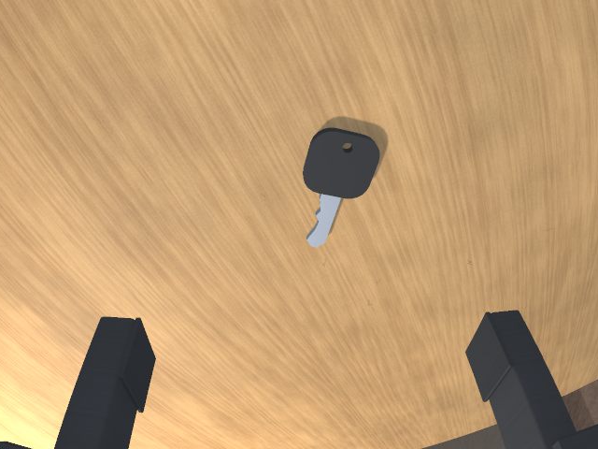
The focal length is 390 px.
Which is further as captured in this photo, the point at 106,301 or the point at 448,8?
the point at 106,301

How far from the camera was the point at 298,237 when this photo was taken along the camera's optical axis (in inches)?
6.58

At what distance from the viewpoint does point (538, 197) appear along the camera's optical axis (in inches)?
6.27

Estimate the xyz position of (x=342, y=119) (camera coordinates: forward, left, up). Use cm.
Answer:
(13.6, -1.6, 3.8)

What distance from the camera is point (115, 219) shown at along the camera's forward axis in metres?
0.16

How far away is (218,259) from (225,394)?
0.12m

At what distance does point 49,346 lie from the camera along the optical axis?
0.22m

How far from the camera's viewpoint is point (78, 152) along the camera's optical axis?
138 millimetres

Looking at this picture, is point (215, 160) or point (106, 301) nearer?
point (215, 160)

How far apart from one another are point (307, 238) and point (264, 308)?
0.05 metres

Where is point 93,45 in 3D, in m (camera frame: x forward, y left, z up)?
(0.114, 0.071, 0.063)

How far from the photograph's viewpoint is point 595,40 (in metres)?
0.12

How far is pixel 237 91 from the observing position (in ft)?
0.42

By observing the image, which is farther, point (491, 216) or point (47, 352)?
point (47, 352)

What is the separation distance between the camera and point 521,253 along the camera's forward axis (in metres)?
0.18

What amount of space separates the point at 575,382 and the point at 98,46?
16.69 inches

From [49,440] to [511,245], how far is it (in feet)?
1.56
